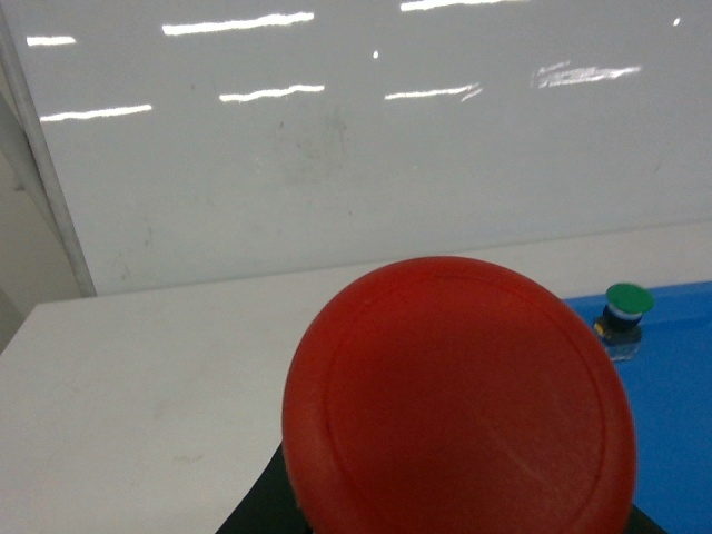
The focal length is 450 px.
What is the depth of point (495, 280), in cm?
7.2
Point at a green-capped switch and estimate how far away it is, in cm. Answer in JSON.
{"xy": [626, 305], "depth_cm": 39.7}
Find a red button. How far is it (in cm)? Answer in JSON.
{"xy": [462, 402], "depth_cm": 6.7}
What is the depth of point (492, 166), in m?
0.586
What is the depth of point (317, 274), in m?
0.591
